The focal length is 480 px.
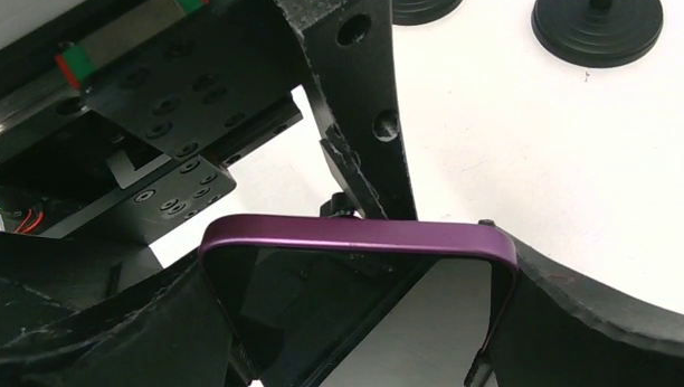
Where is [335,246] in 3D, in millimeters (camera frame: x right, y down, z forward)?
(-1, 12, 106)

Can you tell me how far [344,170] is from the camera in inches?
5.44

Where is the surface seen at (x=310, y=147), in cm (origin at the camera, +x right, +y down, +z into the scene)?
(-2.8, -4.2, 43.5)

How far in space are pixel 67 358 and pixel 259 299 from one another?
61 millimetres

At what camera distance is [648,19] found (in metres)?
0.409

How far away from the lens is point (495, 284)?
0.114 metres

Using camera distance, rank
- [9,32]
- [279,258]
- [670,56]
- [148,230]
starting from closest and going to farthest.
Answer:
[9,32] < [279,258] < [148,230] < [670,56]

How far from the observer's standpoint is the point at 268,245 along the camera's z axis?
108 millimetres

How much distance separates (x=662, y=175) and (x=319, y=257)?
0.361m

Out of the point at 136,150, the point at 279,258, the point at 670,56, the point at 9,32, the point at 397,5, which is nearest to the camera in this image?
the point at 9,32

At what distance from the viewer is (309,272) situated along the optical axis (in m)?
0.114

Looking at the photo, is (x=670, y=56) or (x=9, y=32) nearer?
(x=9, y=32)

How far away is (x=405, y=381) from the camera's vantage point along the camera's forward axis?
0.506ft

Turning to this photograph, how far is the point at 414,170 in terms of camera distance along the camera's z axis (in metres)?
0.406

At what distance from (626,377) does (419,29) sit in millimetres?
452

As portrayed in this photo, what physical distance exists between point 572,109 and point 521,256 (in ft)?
1.125

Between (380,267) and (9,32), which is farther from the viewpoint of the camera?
(380,267)

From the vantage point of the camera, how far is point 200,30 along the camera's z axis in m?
0.093

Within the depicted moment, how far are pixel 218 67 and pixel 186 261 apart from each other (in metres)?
0.045

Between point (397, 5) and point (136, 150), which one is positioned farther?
point (397, 5)

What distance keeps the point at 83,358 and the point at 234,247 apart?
4.5cm

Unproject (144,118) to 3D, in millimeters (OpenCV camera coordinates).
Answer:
(-44, -17, 109)

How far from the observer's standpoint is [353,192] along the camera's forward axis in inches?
5.64
